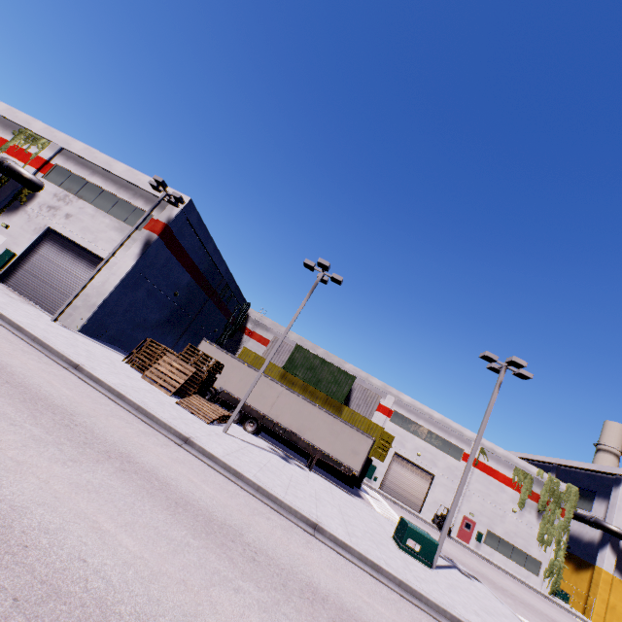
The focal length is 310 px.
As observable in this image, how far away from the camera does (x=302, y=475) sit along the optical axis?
52.9 feet

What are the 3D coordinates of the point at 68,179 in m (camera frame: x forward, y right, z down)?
(22.31, -17.40, -9.45)

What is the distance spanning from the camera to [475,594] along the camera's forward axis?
13078mm

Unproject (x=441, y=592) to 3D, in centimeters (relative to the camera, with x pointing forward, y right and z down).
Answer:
(1044, 439, 944)

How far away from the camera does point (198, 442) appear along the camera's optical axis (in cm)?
1060

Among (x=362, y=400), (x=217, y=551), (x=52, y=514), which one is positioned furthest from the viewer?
(x=362, y=400)

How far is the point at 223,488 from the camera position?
28.9 feet

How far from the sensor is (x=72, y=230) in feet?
68.0

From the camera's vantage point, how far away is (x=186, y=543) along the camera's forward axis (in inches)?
211

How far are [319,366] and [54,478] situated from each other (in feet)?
79.9

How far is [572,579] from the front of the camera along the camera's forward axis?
3534 centimetres

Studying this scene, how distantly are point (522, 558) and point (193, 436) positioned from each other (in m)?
40.9

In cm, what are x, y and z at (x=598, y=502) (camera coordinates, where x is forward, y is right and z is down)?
(3706, 3422, 2287)

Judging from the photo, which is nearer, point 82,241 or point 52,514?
point 52,514

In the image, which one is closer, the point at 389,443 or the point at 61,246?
the point at 61,246

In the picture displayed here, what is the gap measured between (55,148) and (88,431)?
2529cm

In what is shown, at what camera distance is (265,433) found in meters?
26.1

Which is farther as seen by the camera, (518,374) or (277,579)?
(518,374)

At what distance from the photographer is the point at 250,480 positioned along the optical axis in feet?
33.2

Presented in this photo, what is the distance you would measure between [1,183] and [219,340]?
23.4 meters

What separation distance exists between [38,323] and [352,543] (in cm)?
1593

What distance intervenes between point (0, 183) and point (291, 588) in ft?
100

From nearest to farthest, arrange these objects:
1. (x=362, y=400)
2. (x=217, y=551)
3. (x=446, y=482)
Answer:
(x=217, y=551), (x=362, y=400), (x=446, y=482)
